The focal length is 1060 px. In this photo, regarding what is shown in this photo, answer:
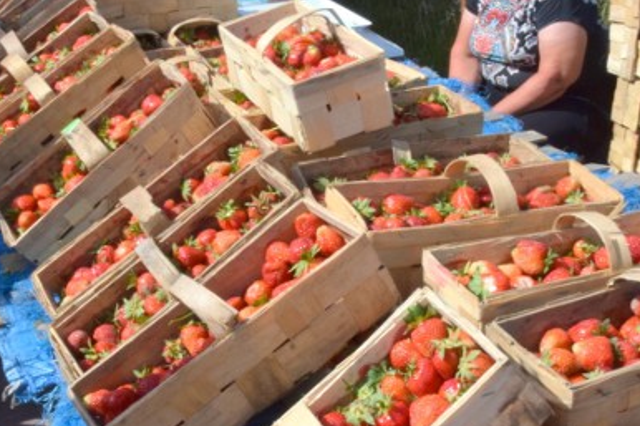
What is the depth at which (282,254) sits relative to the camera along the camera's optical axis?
8.08ft

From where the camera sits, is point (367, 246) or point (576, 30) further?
point (576, 30)

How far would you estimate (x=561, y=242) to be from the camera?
2436 millimetres

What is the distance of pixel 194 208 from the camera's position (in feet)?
8.99

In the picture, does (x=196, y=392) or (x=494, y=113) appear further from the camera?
(x=494, y=113)

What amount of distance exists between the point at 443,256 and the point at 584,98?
2.41m

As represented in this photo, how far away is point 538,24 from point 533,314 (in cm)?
242

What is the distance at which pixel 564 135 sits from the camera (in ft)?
14.4

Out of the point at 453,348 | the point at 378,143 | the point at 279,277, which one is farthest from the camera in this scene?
the point at 378,143

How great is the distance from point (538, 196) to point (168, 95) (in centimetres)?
122

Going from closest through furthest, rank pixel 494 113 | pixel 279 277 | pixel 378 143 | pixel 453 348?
pixel 453 348 < pixel 279 277 < pixel 378 143 < pixel 494 113

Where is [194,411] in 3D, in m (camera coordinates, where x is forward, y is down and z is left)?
(2.32, 0.44, 0.28)

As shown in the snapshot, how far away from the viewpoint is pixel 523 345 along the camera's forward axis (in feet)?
6.82

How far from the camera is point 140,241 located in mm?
2620

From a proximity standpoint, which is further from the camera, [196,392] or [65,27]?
[65,27]

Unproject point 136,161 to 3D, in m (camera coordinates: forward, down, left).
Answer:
(3.17, -0.15, 0.55)

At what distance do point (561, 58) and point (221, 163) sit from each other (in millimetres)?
1741

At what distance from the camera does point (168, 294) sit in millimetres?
2495

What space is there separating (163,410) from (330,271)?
0.48m

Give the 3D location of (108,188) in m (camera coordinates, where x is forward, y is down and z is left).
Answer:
(3.16, -0.07, 0.63)

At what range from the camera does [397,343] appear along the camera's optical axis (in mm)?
2094

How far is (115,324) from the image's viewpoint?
2610mm

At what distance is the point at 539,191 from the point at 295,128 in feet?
2.19
